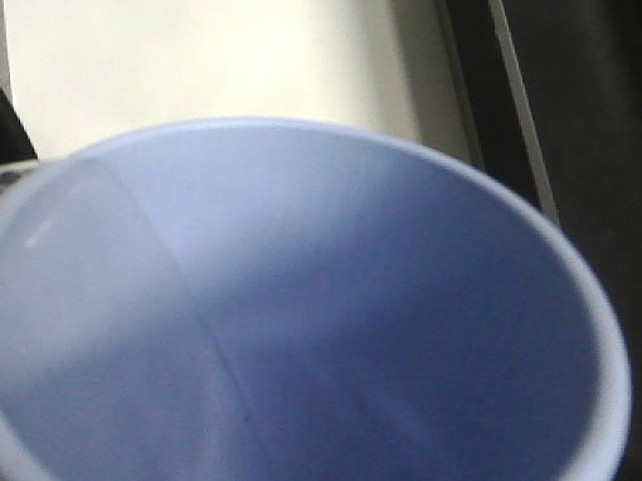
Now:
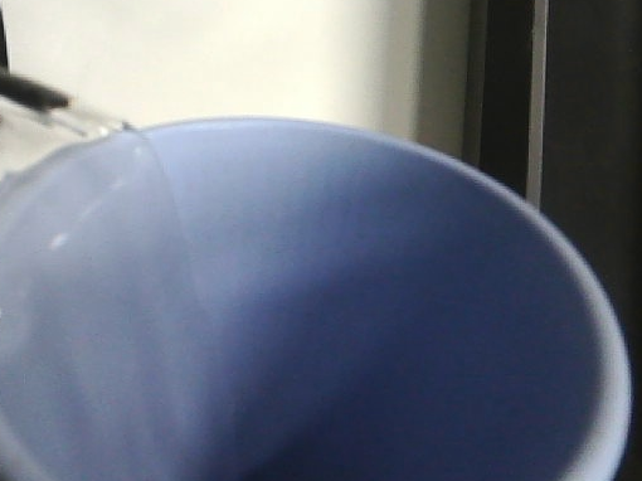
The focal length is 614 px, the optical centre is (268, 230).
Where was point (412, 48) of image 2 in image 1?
[396, 75]
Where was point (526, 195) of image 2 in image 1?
[534, 179]
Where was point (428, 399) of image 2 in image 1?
on the gripper
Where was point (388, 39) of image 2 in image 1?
[373, 74]
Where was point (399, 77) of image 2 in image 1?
[392, 104]
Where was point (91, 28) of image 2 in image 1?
[113, 139]
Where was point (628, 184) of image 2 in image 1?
[630, 142]
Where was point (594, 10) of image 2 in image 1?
out of view
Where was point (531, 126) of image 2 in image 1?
[520, 116]
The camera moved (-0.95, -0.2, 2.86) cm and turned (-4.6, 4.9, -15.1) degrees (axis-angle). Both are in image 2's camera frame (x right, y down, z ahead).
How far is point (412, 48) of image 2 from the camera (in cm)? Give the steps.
In image 1: (396, 75)
Lens distortion: small
Without the rotation = (396, 75) rotated by (4.6, -4.9, 15.1) degrees = (387, 57)
Disparity in x = 387 − 412 = -25 px
Pixels from centre = 387 − 268 = 119 px
Depth = (focal length × move right − pixels from centre × move ahead) / disparity = (614 × (-0.95) − 119 × 2.86) / (-25) = (-583.3 − 340.34) / (-25) = -923.64 / (-25) = 36.9 cm
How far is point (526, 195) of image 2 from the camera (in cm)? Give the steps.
In image 1: (534, 179)
Lens distortion: small
Without the rotation = (534, 179) rotated by (4.6, -4.9, 15.1) degrees = (486, 195)
Disparity in x = 486 − 526 = -40 px
Pixels from centre = 486 − 268 = 218 px
Depth = (focal length × move right − pixels from centre × move ahead) / disparity = (614 × (-0.95) − 218 × 2.86) / (-40) = (-583.3 − 623.48) / (-40) = -1206.78 / (-40) = 30.2 cm
